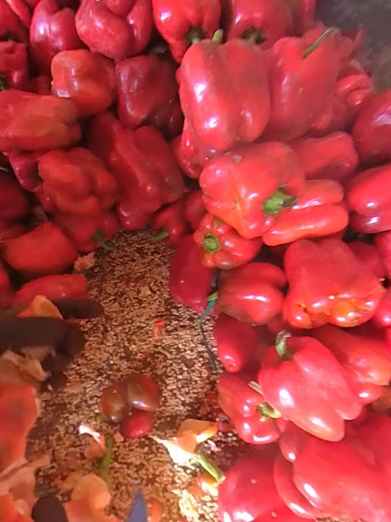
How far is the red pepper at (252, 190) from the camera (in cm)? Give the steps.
Edges: (288, 145), (217, 217)
Physical size ≈ 11.5 cm
Size in pixels = √((288 - 217)² + (217 - 145)²) = 101 px
Focal length ≈ 290 px
Distance from the camera = focal length · physical size / size in pixels = 290 · 11.5 / 101 = 33.0 cm
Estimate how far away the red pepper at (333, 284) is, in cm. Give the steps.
Edges: (288, 289), (385, 289)
Physical size ≈ 11.3 cm
Size in pixels = 385 - 288 = 97 px
Distance from the camera = focal length · physical size / size in pixels = 290 · 11.3 / 97 = 33.8 cm
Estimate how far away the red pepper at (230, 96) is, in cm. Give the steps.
Edges: (224, 43), (224, 151)
Physical size ≈ 11.5 cm
Size in pixels = 151 - 43 = 108 px
Distance from the camera = focal length · physical size / size in pixels = 290 · 11.5 / 108 = 30.9 cm
